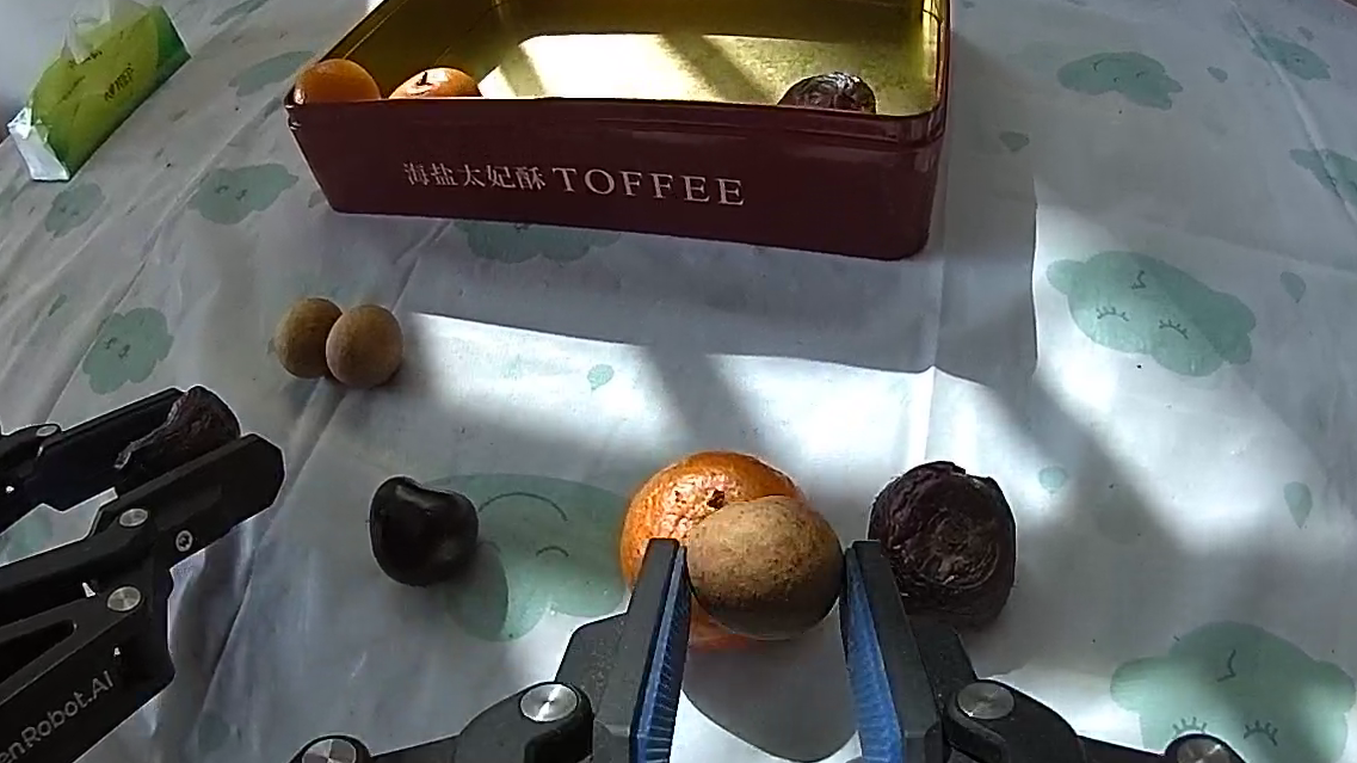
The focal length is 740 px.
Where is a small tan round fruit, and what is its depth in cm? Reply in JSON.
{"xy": [763, 564], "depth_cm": 10.9}
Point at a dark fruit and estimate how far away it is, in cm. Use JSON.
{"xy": [948, 531], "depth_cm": 14.7}
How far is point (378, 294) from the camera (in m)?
0.22
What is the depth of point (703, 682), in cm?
15.0
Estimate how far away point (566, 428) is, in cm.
19.1
